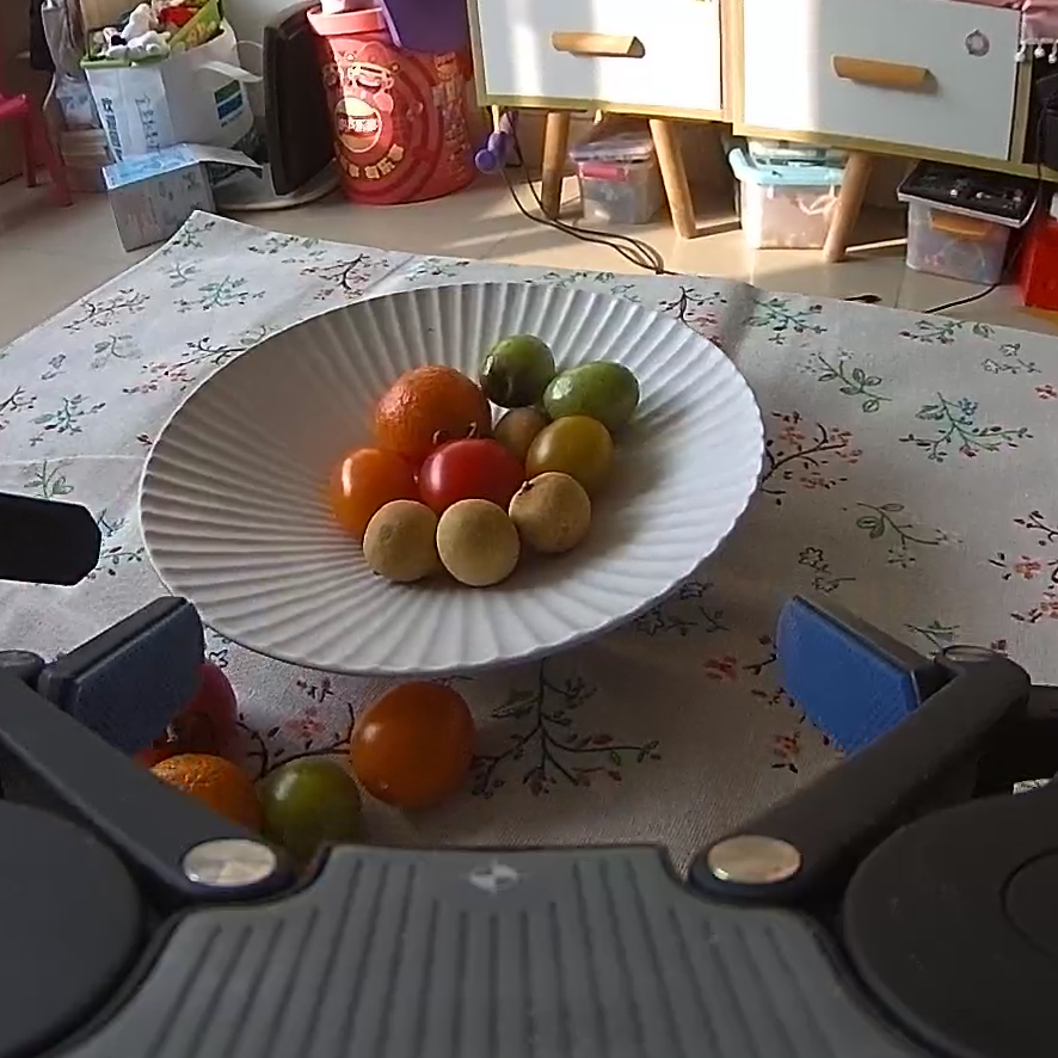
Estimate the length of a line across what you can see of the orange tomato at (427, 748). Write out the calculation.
True size ≈ 2.5 cm
Edges: (356, 724), (472, 763)
Apparent size = √((472 − 356)² + (763 − 724)²) = 122 px
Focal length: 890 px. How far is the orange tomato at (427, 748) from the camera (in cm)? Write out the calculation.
Distance from the camera = focal length × true size ÷ apparent size = 890 × 2.5 ÷ 122 = 18.2 cm
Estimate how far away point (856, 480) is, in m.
0.242
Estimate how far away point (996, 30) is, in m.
0.683
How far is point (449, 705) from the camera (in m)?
0.175
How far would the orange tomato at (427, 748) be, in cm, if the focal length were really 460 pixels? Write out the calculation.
Distance from the camera = focal length × true size ÷ apparent size = 460 × 2.5 ÷ 122 = 9.4 cm
